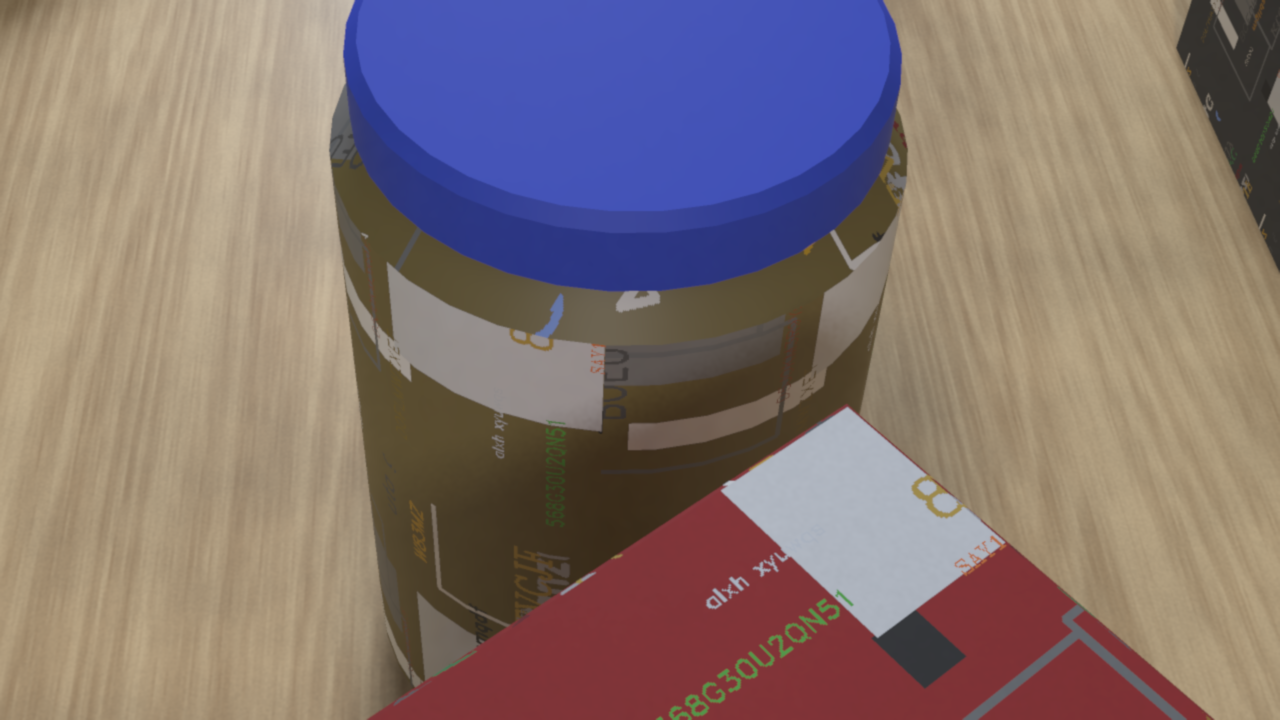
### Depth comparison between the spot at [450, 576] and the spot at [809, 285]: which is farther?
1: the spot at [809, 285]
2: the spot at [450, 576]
2

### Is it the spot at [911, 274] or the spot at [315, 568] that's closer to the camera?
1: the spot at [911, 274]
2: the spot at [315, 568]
2

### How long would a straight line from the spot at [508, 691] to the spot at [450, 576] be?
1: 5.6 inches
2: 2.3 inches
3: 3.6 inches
1

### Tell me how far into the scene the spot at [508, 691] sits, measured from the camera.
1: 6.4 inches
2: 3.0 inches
1

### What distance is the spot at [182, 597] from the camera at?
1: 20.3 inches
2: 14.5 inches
2

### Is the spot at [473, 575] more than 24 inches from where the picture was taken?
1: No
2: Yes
1

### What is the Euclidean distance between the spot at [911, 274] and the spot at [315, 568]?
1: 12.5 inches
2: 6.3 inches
2

